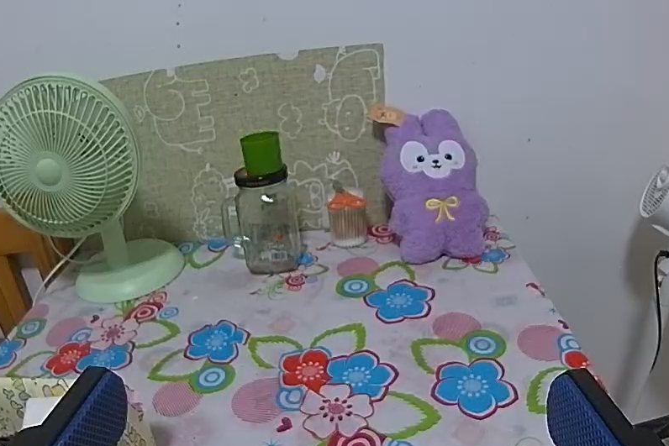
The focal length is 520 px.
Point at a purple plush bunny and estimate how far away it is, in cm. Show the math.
Location: (439, 213)
Edge pixels: (390, 196), (475, 180)
Span in the image = √((475 - 390)² + (196 - 180)²) = 86 px
True span ≈ 12.0 cm
Distance = focal length · true span / span in the image = 520 · 12.0 / 86 = 72.6 cm
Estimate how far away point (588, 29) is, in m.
0.707
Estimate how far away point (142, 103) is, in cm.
75.6
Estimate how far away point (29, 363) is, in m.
0.546
